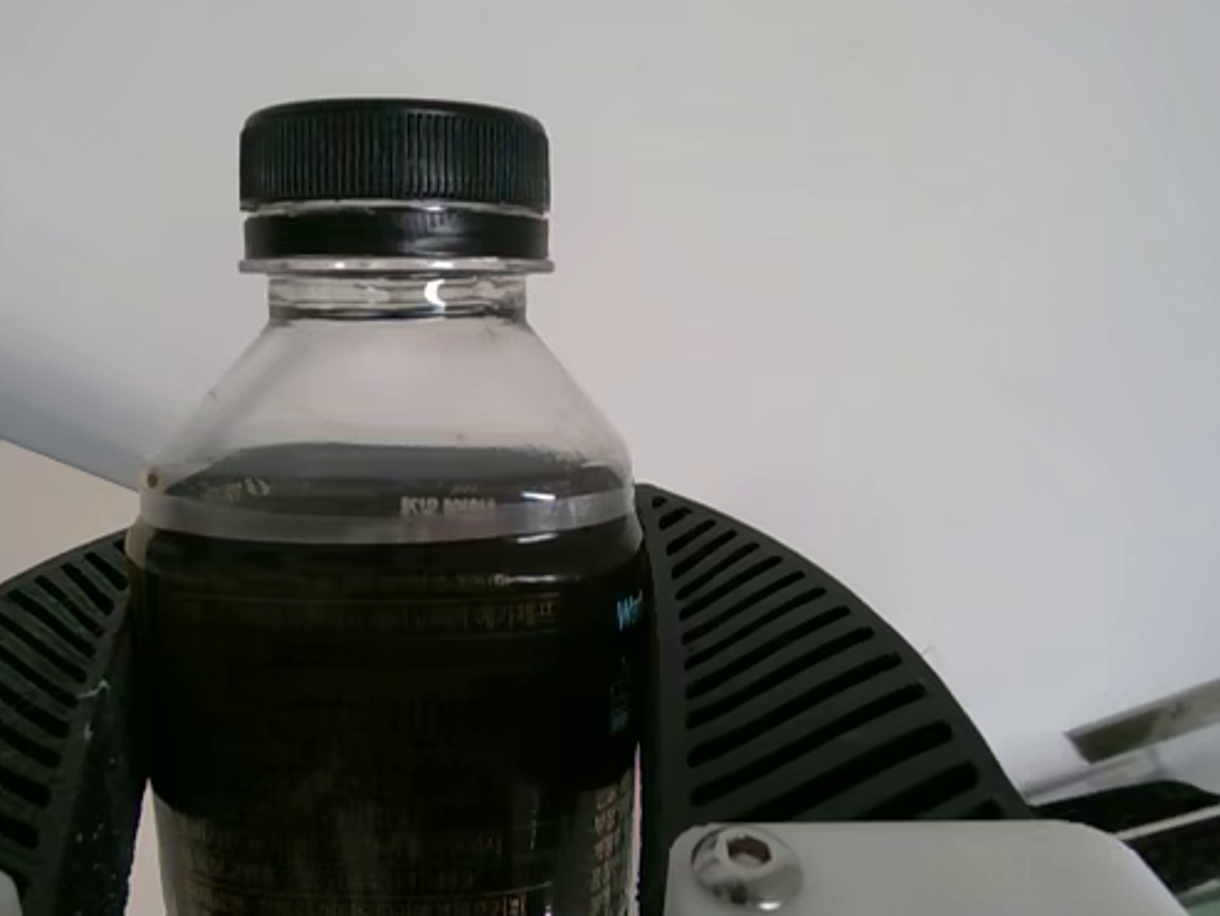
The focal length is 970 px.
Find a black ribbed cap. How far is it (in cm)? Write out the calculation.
Pixel: (324, 149)
Opposite edges: (393, 99), (393, 255)
Apparent span = 255 - 99 = 156 px
Physical span ≈ 1.6 cm
Distance = focal length · physical span / apparent span = 970 · 1.6 / 156 = 9.9 cm
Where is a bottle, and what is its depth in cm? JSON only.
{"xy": [391, 603], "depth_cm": 9.1}
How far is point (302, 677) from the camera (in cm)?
9.3
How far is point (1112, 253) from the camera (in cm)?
63.9
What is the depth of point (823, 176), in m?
0.588
